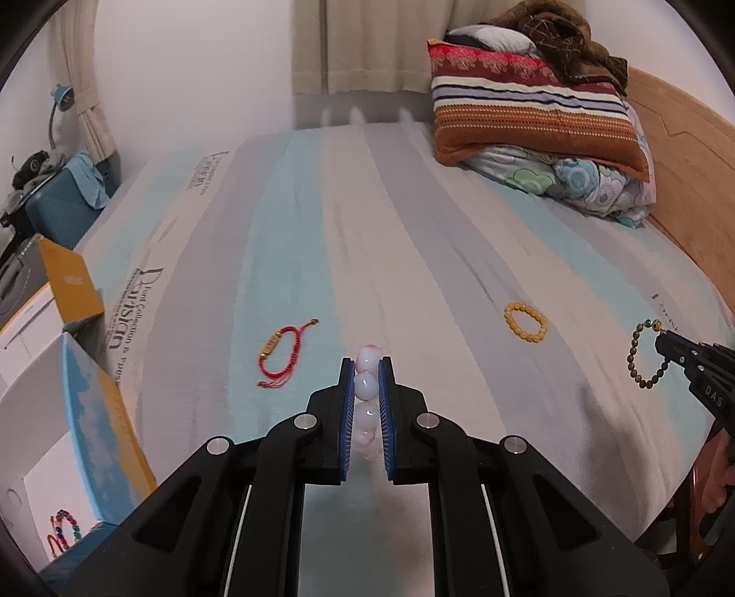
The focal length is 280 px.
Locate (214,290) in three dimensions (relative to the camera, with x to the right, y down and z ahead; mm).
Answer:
(-232, -18, 390)

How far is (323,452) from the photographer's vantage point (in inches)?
2.59

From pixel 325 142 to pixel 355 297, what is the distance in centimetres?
69.6

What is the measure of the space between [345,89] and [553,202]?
760 millimetres

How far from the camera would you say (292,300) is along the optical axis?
37.6 centimetres

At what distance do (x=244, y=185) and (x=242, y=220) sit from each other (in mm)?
186

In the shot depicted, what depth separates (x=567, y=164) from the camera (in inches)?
21.95

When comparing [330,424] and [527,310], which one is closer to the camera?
[330,424]

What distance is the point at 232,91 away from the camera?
2.436 ft

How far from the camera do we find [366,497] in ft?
0.683

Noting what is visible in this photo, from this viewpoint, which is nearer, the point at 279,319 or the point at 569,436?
the point at 569,436

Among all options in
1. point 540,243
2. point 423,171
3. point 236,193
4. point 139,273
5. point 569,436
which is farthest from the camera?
point 423,171

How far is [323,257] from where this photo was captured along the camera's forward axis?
1.453ft

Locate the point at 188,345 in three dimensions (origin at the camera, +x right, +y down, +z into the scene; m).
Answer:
(-0.234, 0.057, 0.317)

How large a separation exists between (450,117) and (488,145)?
0.430ft

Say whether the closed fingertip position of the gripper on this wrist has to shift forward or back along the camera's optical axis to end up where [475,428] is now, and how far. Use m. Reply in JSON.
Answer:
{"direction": "forward", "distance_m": 0.121}

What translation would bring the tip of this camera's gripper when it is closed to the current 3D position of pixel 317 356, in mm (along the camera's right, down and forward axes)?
(-54, 26, 182)

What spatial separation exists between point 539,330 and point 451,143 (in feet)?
1.968

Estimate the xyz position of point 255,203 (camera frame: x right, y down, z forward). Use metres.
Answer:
(-0.251, -0.225, 0.582)

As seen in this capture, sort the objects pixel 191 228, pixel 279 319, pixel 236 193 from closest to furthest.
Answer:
pixel 279 319
pixel 191 228
pixel 236 193

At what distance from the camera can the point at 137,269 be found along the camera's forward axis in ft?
1.432

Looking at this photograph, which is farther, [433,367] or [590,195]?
[590,195]

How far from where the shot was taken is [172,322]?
0.344 metres

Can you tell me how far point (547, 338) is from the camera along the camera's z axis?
32.5 cm

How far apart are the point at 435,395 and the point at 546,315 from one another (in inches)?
8.79

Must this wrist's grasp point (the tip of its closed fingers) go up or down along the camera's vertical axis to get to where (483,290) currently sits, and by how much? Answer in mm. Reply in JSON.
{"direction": "up", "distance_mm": 52}

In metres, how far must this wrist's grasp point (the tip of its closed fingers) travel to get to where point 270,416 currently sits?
0.180
